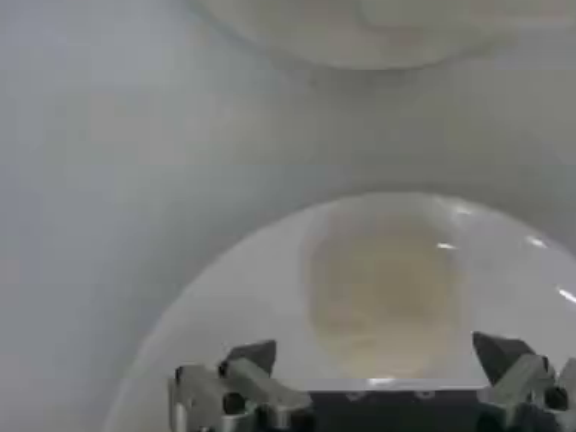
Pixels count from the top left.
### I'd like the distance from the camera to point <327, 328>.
26.2 centimetres or so.

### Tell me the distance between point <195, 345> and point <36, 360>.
About 8.5 centimetres, straight-line.

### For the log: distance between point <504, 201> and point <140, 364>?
Roughly 22.4 centimetres.

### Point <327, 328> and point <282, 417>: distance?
It comes to 14.1 centimetres.

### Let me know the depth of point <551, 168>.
28.8 centimetres or so.

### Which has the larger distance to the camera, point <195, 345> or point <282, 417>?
The more distant is point <195, 345>.

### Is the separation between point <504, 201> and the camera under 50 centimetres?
yes

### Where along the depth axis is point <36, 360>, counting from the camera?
Depth: 26.8 centimetres.

